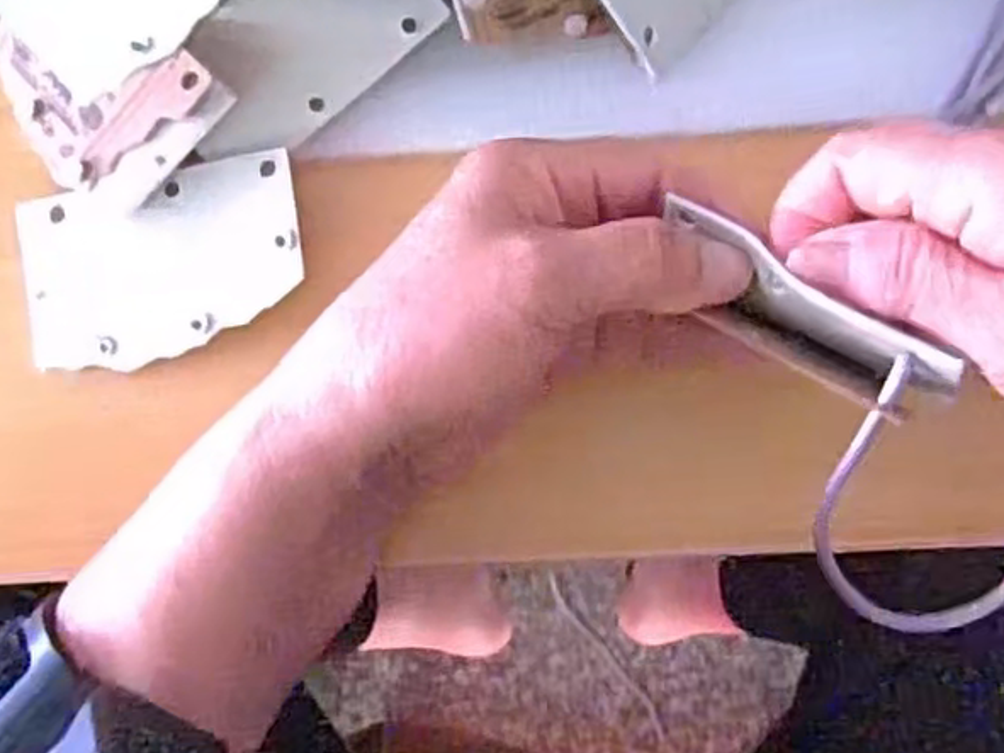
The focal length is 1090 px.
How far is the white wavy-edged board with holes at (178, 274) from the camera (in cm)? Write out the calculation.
Edge pixels: (25, 299), (300, 238)
Physical size ≈ 8.4 cm
Size in the image = sqrt((300 - 25)^2 + (299 - 238)^2) = 282 px
Depth = focal length * physical size / size in the image = 1090 * 8.4 / 282 = 32.5 cm
